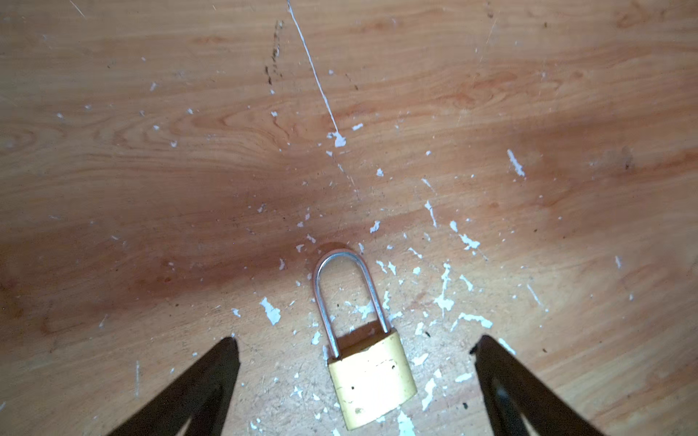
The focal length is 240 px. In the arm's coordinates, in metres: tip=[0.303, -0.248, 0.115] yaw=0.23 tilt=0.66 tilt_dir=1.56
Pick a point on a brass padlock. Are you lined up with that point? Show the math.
Brass padlock: pixel (369, 370)
Spot straight below the gripper: (329, 301)
Gap right in the picture ~ 0.028 m
Gap up in the picture ~ -0.043 m
Picture right, in the arm's axes = (cos(yaw), sin(yaw)) = (cos(0.23), sin(0.23)) = (0.974, 0.228)
Picture up, in the arm's axes = (-sin(yaw), cos(yaw)) = (-0.228, 0.974)
Move = gap right * picture right + gap up * picture up = 0.028 * (0.974, 0.228) + (-0.043) * (-0.228, 0.974) = (0.037, -0.035) m
Target = tip + move = (0.303, -0.248) + (0.037, -0.035) = (0.340, -0.283) m
Length of the move = sqrt(0.037**2 + (-0.035)**2) = 0.051 m
Lined up (within 0.02 m)? 0.051 >= 0.02, so no
